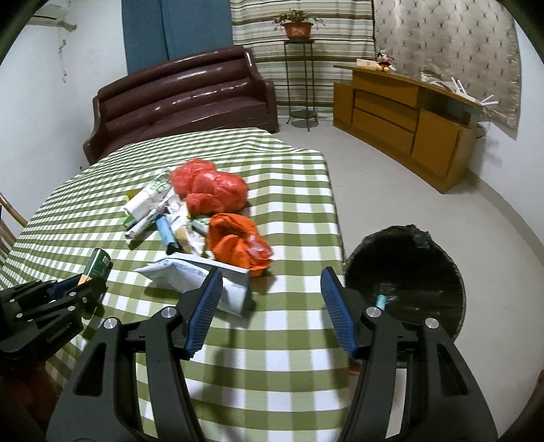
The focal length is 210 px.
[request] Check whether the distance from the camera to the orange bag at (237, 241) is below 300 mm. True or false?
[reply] True.
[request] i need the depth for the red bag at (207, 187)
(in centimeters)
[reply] 19.8 cm.
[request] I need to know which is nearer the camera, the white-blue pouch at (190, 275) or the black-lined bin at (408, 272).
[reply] The white-blue pouch.
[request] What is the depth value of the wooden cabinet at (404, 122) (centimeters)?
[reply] 117.4 cm.
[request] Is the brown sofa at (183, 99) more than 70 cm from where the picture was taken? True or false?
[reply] True.
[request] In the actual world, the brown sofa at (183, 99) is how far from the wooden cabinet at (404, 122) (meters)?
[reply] 2.014 m.
